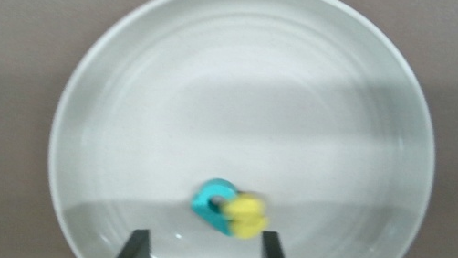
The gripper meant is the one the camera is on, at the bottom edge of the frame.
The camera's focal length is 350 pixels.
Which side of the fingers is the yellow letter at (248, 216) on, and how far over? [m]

Right by 0.021 meters.

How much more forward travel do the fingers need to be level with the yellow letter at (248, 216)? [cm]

3.5 centimeters.

